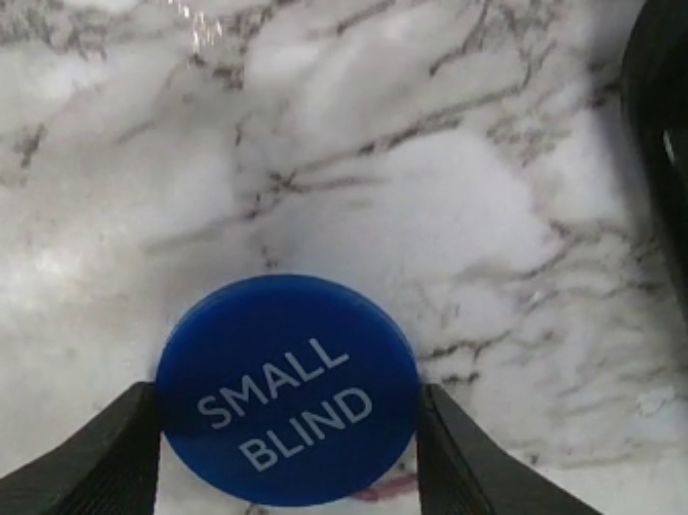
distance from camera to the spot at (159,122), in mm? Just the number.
130
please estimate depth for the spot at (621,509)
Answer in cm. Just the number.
16.2
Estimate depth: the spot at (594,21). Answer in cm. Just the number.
12.4
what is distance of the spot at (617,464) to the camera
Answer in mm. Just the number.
157
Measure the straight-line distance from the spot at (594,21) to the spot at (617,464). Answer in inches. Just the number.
3.3
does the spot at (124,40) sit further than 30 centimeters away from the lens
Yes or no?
no
